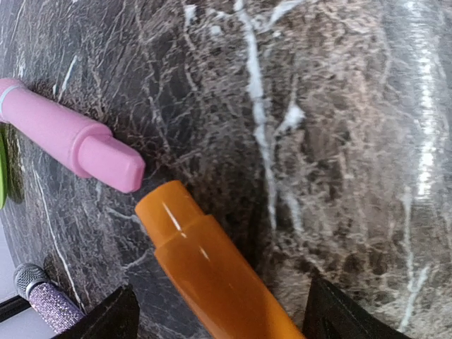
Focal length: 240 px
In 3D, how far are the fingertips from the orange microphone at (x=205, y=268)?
21 mm
